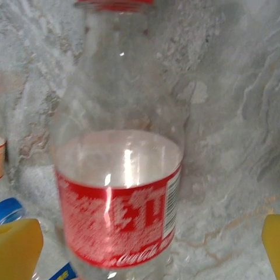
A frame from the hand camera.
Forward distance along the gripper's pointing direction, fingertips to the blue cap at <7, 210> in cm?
11.4 centimetres.

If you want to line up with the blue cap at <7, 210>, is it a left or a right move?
Left.

